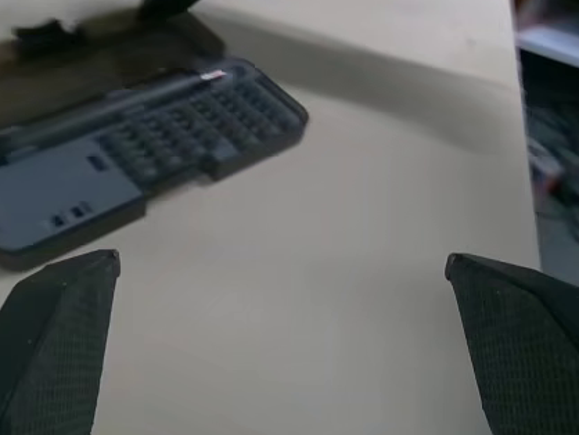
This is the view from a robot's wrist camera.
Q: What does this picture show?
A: It shows a gripper's two dark fingers over a pale table with an open dark plastic case on it.
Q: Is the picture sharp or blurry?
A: It is blurry, especially the objects on and beyond the table.
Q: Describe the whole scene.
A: A dark plastic case with a see-through lid, open and holding rows of small dark pieces, sits on a pale tabletop at the upper left. Two dark, textured gripper fingers reach in from the lower left and lower right corners, with bare table between them. Past the table's edge on the right there are some blurry, cluttered items.
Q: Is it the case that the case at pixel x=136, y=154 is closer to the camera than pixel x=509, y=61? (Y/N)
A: Y
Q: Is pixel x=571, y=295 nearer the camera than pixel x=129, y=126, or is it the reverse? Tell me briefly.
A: Pixel x=571, y=295, I think.
